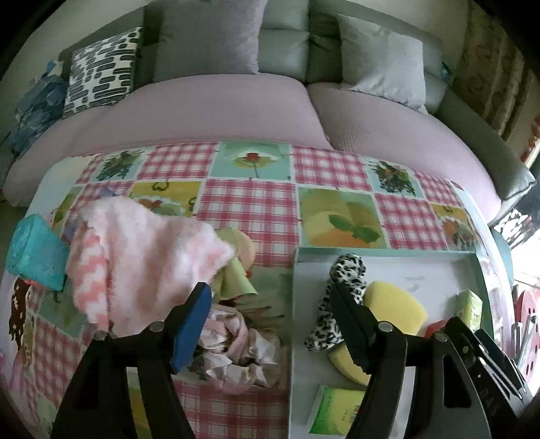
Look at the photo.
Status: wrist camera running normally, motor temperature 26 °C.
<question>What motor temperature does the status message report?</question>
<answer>The motor temperature is 26 °C.</answer>
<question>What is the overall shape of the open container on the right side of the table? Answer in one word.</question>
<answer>Rectangular</answer>
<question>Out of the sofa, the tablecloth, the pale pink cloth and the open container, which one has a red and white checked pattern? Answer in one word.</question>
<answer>Tablecloth</answer>
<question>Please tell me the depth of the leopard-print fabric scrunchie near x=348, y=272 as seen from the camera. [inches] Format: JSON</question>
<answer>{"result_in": 6.2}</answer>
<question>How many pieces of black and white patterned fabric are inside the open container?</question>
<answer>Just one piece</answer>
